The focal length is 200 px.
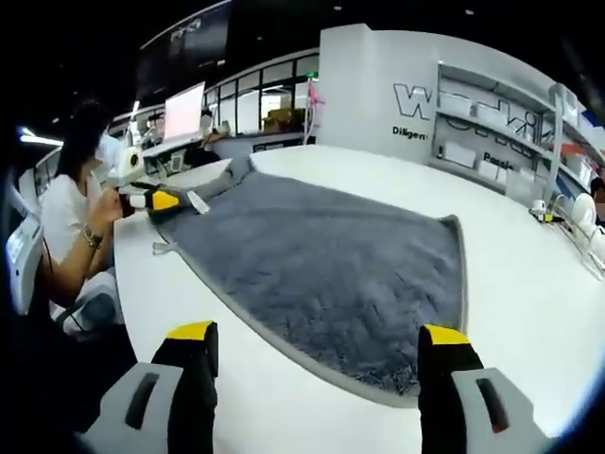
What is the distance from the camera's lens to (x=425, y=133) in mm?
2027

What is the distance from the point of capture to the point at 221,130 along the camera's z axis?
2.56 metres

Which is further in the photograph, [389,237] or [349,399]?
[389,237]

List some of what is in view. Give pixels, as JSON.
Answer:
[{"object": "worktop", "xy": [529, 284]}, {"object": "white table", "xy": [557, 312]}]

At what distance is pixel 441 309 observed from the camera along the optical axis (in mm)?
157

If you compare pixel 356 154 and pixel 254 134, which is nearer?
pixel 356 154

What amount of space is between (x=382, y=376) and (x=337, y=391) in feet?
0.11

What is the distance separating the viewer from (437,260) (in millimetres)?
222

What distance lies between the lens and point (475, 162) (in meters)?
1.58

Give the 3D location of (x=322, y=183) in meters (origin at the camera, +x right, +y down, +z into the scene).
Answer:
(0.026, -0.125, 0.469)

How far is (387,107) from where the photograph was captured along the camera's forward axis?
214.3 centimetres

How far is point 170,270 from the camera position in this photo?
7.88 inches

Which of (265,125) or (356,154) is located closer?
(356,154)

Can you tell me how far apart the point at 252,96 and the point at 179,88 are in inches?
98.94

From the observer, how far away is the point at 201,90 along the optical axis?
557mm

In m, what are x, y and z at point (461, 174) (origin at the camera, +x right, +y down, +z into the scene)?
(1.754, -0.722, 1.778)

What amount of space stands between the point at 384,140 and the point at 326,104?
3.211 feet

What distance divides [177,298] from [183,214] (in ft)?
0.71
